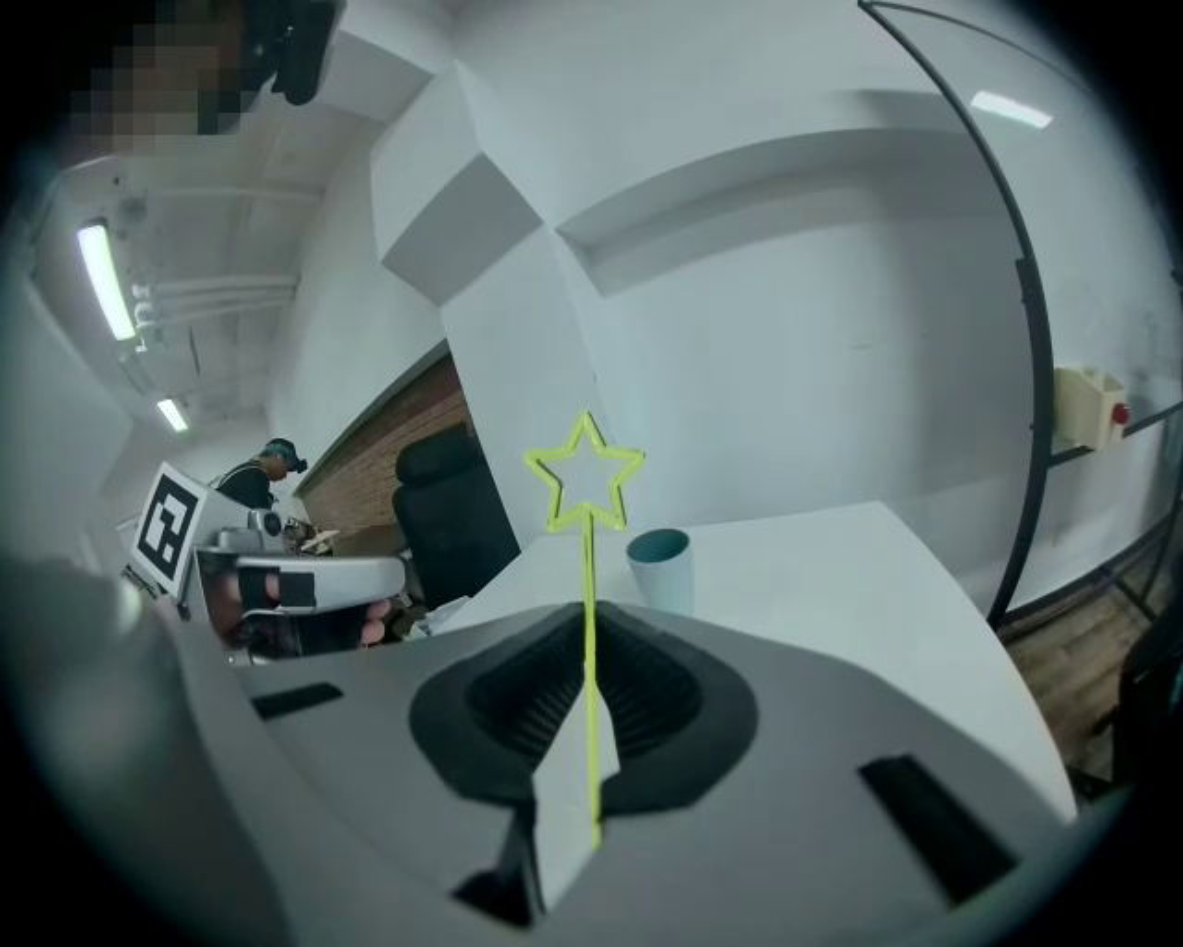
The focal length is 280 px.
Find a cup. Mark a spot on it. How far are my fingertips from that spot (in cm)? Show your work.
Where the fingertips would meet: at (574, 600), depth ≈ 10.7 cm
Cup: at (660, 566), depth ≈ 28.7 cm
Forward = object depth - fingertip depth = 28.7 - 10.7 = 18.0 cm
Right of the fingertips ≈ 8.1 cm
Down from the fingertips ≈ 5.2 cm
Straight-line distance = √(forward² + right² + down²) = √(18.0² + 8.1² + 5.2²) = 20.4 cm
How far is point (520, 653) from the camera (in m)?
0.069
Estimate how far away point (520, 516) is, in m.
0.784
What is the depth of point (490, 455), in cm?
76.2
